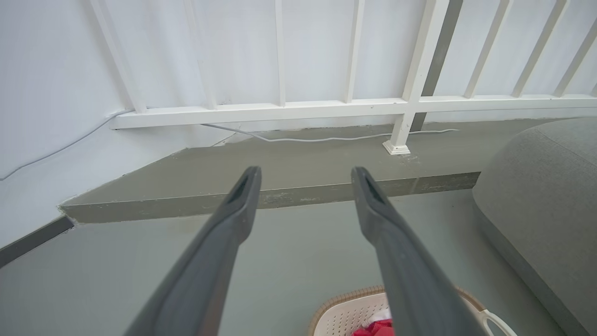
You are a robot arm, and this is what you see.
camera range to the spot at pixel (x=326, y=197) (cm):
68.7
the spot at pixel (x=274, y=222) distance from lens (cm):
64.3
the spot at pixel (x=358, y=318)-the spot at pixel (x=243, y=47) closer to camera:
spot at pixel (x=358, y=318)
